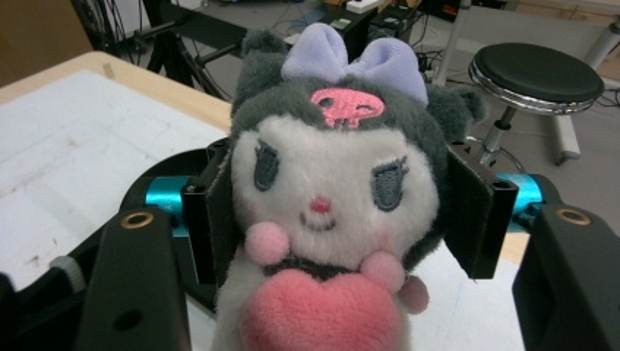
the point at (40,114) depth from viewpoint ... 46.8 centimetres
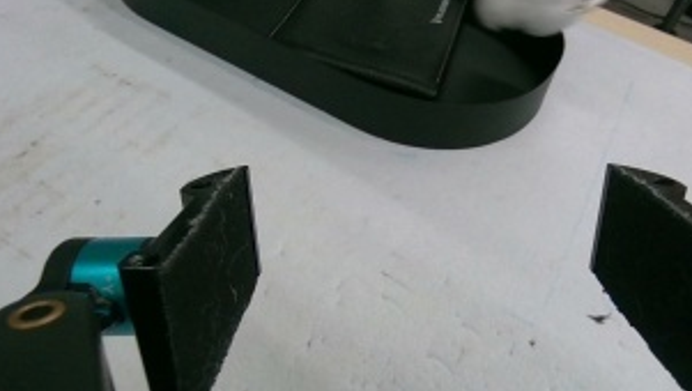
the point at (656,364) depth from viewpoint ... 18.7 centimetres
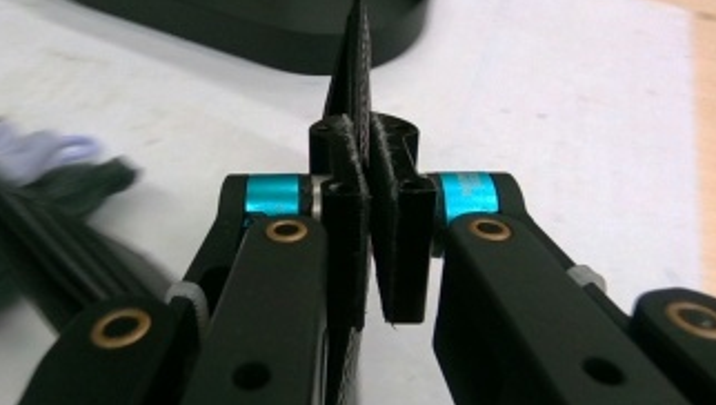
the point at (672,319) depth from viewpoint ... 6.4 centimetres
